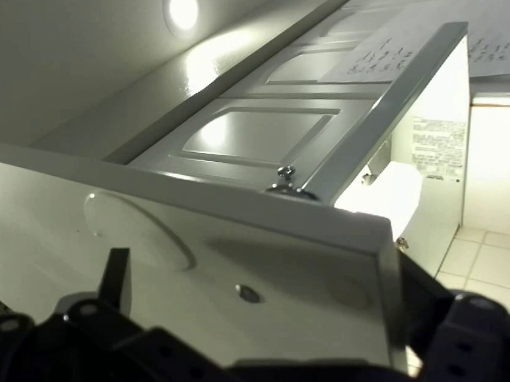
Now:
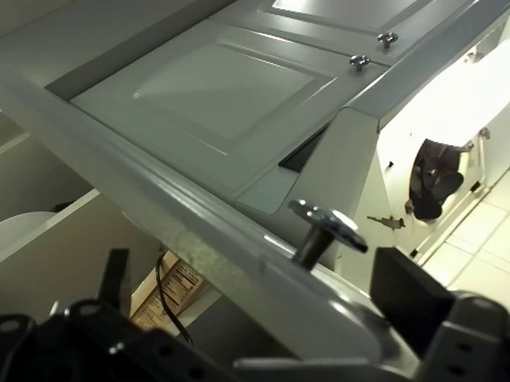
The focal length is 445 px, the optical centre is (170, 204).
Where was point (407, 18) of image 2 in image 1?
[303, 148]
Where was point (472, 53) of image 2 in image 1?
[367, 174]
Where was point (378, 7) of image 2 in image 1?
[276, 140]
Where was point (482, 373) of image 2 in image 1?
on the gripper
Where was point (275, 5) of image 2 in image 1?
[184, 148]
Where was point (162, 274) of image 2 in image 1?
out of view
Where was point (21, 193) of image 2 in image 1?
out of view
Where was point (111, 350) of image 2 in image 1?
on the gripper
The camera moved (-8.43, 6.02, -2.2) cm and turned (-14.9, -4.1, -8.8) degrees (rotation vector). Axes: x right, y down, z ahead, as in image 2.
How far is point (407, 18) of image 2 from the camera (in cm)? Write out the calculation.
Same point in image 1: (303, 148)
Lens distortion: small
Corrected for the turn = (303, 148) rotated by (14.9, 4.1, 8.8) degrees = (366, 47)
Disparity in x = 366 - 407 = -41 px
Pixels from centre = 366 - 170 = 196 px
Depth = (focal length * move right - pixels from centre * move ahead) / disparity = (445 * (-8.43) - 196 * (-2.2)) / (-41) = (-3751.35 - (-431.2)) / (-41) = -3320.15 / (-41) = 81.0 cm
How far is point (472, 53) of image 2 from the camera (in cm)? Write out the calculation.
Same point in image 1: (367, 174)
Lens distortion: small
Corrected for the turn = (367, 174) rotated by (14.9, 4.1, 8.8) degrees = (428, 87)
Disparity in x = 428 - 472 = -44 px
Pixels from centre = 428 - 170 = 258 px
Depth = (focal length * move right - pixels from centre * move ahead) / disparity = (445 * (-8.43) - 258 * (-2.2)) / (-44) = (-3751.35 - (-567.6)) / (-44) = -3183.75 / (-44) = 72.4 cm
